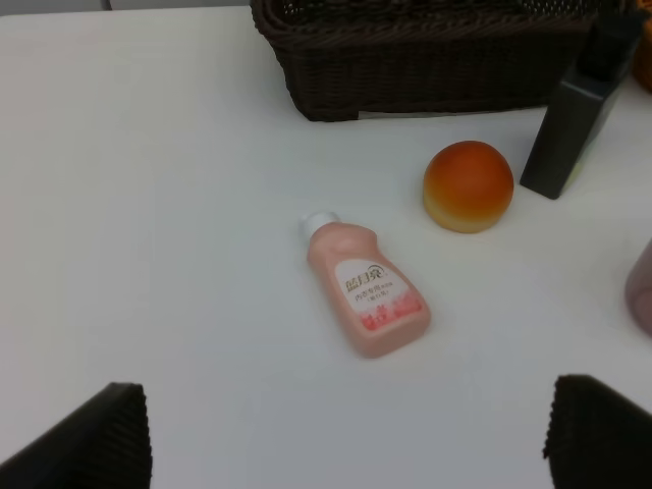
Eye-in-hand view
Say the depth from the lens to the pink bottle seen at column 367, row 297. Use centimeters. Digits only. 40.7
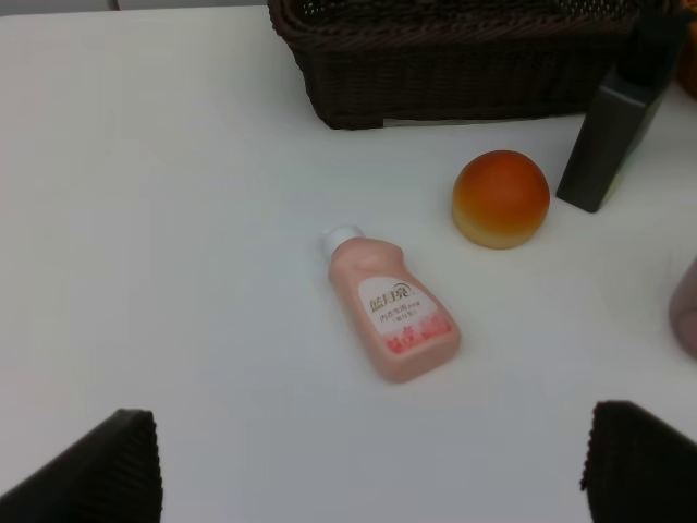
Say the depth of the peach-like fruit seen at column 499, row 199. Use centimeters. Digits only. 44.8
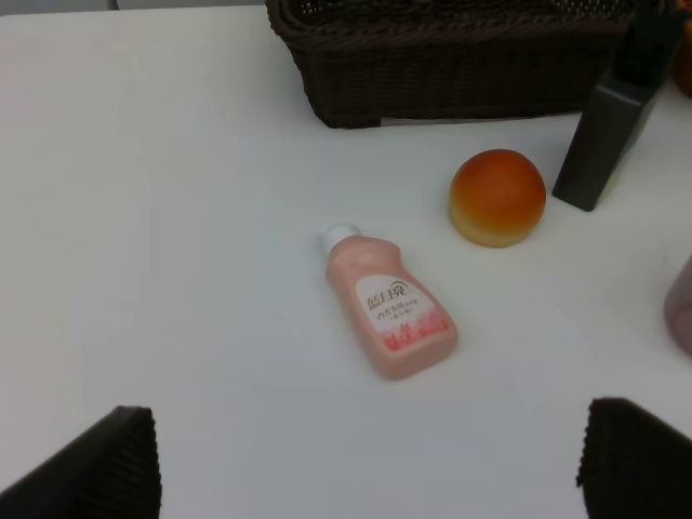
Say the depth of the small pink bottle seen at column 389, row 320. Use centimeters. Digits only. 40.5
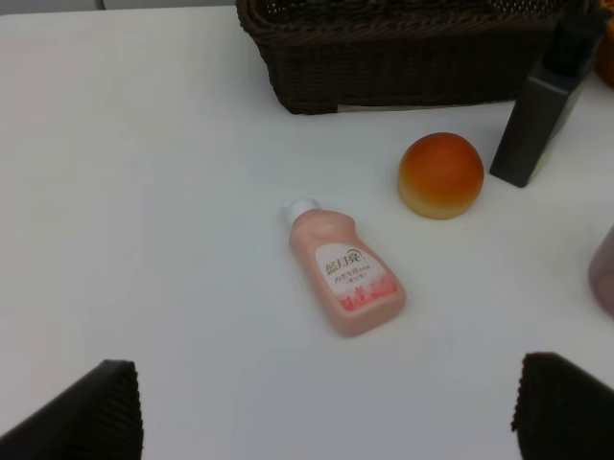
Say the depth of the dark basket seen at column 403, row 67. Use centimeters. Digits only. 51.0
